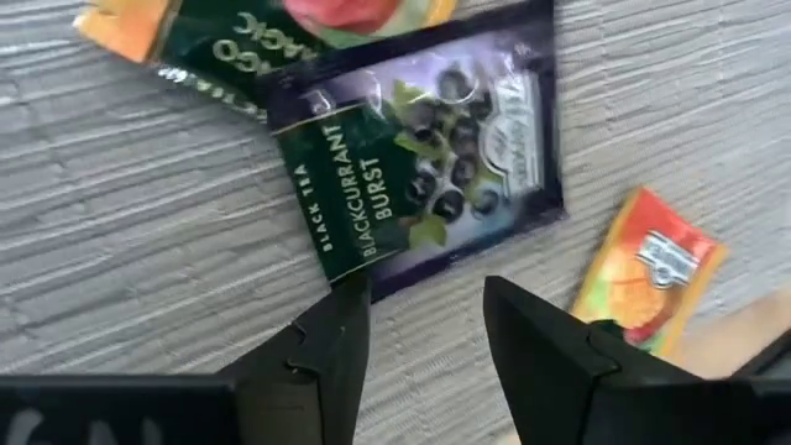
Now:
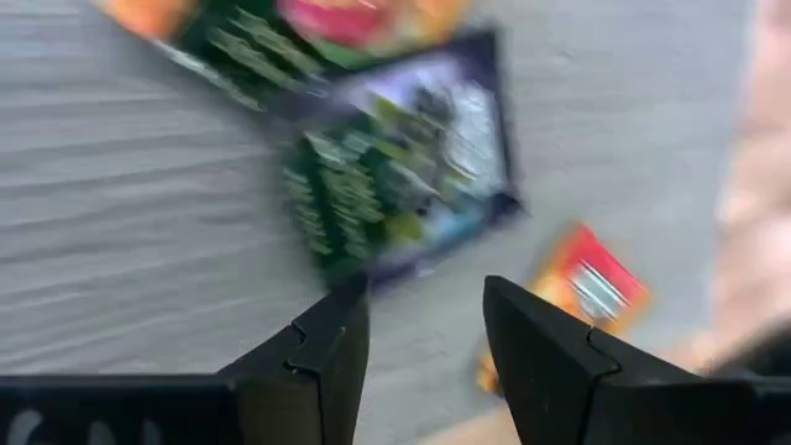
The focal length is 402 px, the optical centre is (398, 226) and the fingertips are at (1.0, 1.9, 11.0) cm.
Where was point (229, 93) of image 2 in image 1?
[228, 104]
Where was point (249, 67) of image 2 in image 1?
[247, 72]
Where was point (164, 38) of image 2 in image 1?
[146, 53]
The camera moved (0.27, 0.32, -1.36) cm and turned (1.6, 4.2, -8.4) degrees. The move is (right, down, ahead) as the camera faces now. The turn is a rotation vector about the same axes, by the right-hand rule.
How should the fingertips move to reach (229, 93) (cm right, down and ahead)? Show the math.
Match in image 1: (228, 104)
Lens distortion: small
Without the rotation = (228, 104) rotated by (-1.6, -4.2, 8.4) degrees = (214, 86)
Disparity in x = 214 - 229 = -15 px
Pixels from centre = 214 - 398 = -184 px
Depth = (focal length * move right - pixels from centre * move ahead) / disparity = (402 * 0.27 - (-184) * (-1.36)) / (-15) = (108.54 - 250.24) / (-15) = -141.7 / (-15) = 9.4 cm
Right of the camera = (x - centre x) * depth / focal length = (229 - 398) * 9.4 / 402 = -4.0 cm
Down from the camera = (y - centre y) * depth / focal length = (93 - 226) * 9.4 / 402 = -3.1 cm
From the fingertips = (right, down, depth) - fingertips = (-4.0, -3.1, 9.4) - (1.0, 1.9, 11.0) = (-5.0, -5.0, -1.6) cm
Between the fingers? no
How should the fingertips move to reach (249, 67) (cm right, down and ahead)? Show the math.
Match in image 1: (247, 72)
Lens distortion: small
Without the rotation = (247, 72) rotated by (-1.6, -4.2, 8.4) degrees = (238, 58)
Disparity in x = 238 - 249 = -11 px
Pixels from centre = 238 - 398 = -160 px
Depth = (focal length * move right - pixels from centre * move ahead) / disparity = (402 * 0.27 - (-160) * (-1.36)) / (-11) = (108.54 - 217.6) / (-11) = -109.06 / (-11) = 9.9 cm
Right of the camera = (x - centre x) * depth / focal length = (249 - 398) * 9.9 / 402 = -3.7 cm
Down from the camera = (y - centre y) * depth / focal length = (67 - 226) * 9.9 / 402 = -3.9 cm
From the fingertips = (right, down, depth) - fingertips = (-3.7, -3.9, 9.9) - (1.0, 1.9, 11.0) = (-4.7, -5.8, -1.1) cm
Between the fingers? no
